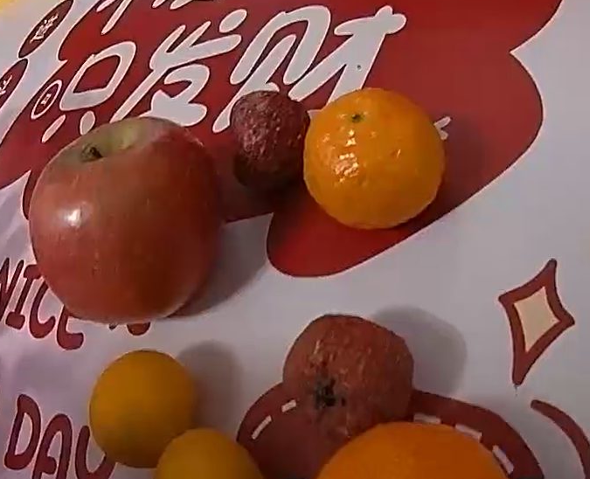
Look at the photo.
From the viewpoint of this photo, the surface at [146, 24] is 30.0 centimeters away.
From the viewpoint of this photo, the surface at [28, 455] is 18.9 centimeters away.
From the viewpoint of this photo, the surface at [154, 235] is 14.7 centimeters away.
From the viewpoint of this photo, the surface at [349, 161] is 14.1 centimeters away.
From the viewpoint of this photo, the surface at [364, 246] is 16.2 centimeters away.
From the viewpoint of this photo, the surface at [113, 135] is 15.9 centimeters away.
